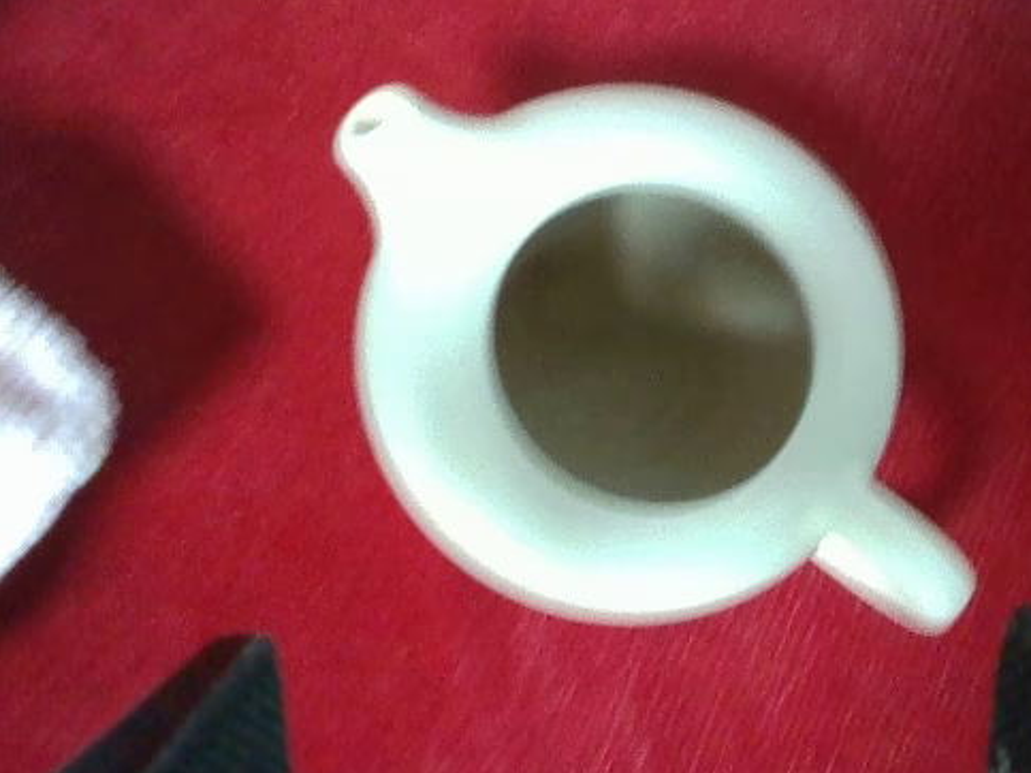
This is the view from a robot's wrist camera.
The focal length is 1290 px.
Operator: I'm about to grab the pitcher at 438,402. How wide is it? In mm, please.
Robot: Around 81 mm across.
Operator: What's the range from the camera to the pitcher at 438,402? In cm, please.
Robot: About 18.3 cm from the camera.
